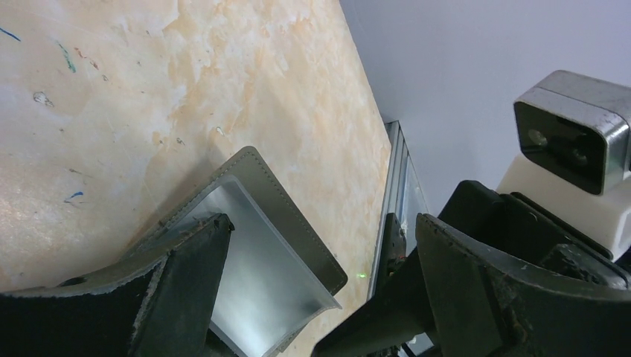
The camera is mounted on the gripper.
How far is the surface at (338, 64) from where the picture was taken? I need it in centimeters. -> 37.4 centimeters
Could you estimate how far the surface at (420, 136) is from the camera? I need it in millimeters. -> 604 millimeters
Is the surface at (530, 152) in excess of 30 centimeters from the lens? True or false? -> false
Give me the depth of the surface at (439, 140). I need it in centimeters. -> 59.9 centimeters
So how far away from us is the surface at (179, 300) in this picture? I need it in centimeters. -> 9.8 centimeters
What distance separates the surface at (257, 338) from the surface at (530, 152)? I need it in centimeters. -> 16.7 centimeters
